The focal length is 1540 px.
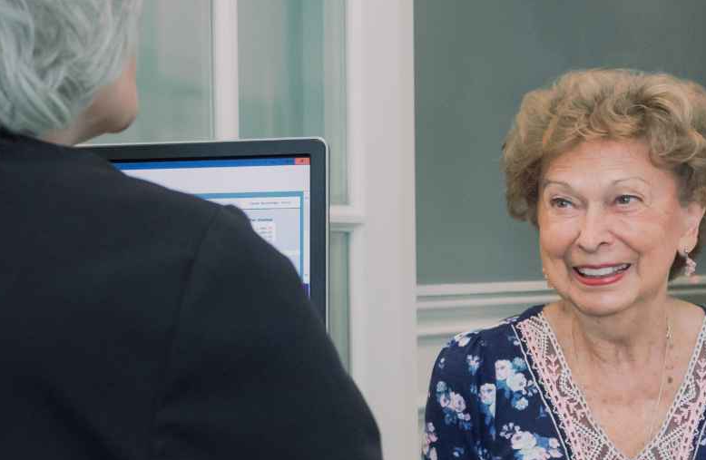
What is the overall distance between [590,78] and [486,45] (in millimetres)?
1638

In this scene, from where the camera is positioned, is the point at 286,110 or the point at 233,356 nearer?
the point at 233,356

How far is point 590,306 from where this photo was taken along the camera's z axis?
2099 mm

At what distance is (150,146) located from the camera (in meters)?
1.58

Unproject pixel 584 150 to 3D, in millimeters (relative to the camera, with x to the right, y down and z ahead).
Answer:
(319, -109, 2167)

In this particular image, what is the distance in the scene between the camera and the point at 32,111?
2.65ft

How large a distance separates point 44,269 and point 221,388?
107 millimetres

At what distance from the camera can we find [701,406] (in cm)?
202

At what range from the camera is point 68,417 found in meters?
0.74

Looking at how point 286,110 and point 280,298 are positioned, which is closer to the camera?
point 280,298

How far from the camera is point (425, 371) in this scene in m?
3.61

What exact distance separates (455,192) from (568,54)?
2.04 feet

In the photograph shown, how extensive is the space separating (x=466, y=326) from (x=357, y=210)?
1037 mm

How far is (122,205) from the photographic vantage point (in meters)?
0.78

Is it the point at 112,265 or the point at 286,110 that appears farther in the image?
the point at 286,110

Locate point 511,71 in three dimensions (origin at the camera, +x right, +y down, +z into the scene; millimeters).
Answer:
(394, -396, 3929)

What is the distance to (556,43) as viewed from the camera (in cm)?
408

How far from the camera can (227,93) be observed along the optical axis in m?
2.50

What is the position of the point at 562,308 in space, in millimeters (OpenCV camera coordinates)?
(297, 112, 2221)

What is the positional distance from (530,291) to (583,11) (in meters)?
0.80

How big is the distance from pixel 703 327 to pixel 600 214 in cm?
21
